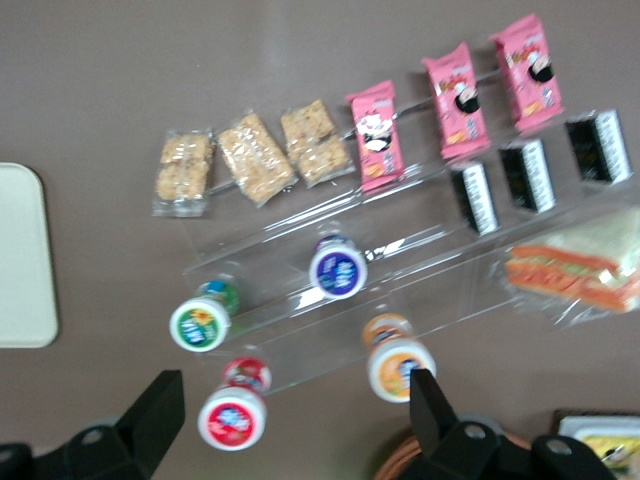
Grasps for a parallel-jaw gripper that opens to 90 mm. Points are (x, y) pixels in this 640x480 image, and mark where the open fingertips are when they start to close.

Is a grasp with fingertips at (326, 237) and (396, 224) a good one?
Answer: No

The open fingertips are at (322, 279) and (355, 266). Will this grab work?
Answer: No

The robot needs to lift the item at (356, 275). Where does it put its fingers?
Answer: [[302, 272], [372, 259]]

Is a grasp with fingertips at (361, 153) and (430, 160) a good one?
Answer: No

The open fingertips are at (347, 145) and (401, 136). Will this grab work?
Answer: Yes

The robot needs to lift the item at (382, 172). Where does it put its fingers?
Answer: [[347, 144], [400, 134]]

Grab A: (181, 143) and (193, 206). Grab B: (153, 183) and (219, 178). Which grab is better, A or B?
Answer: B

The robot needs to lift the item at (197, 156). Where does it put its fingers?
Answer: [[155, 168], [219, 175]]

